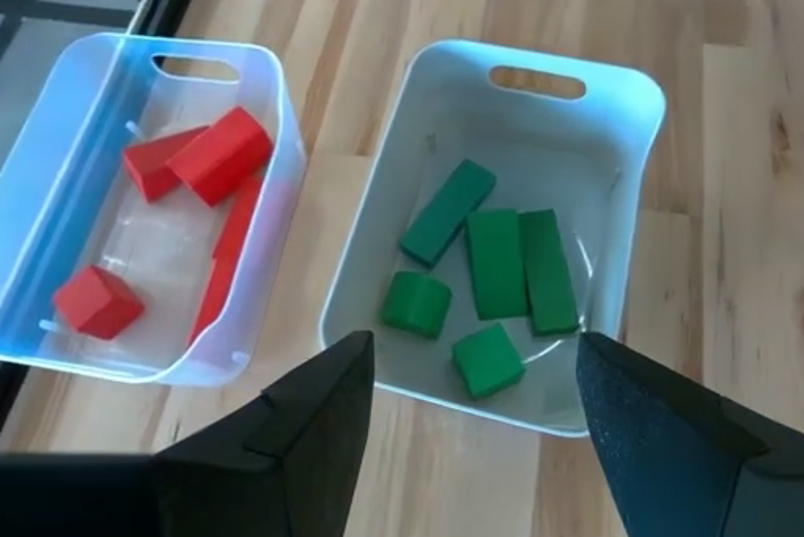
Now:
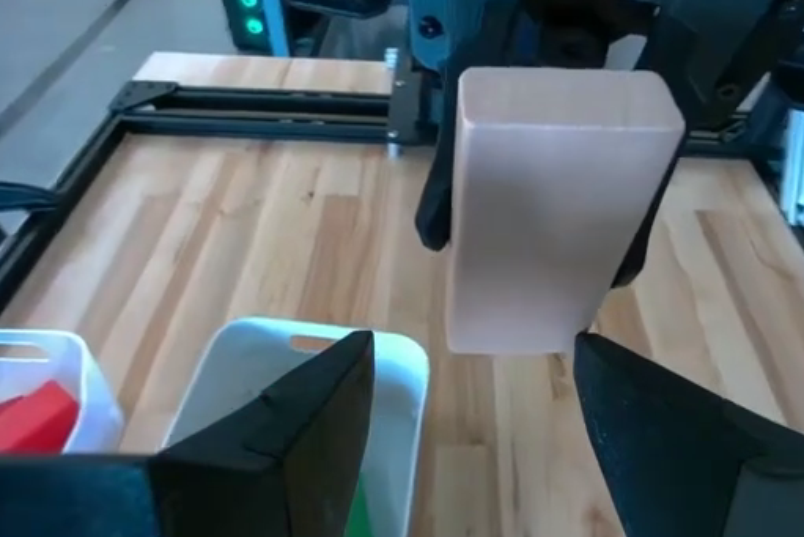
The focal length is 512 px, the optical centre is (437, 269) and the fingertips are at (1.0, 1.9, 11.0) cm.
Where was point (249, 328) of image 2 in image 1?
[447, 54]
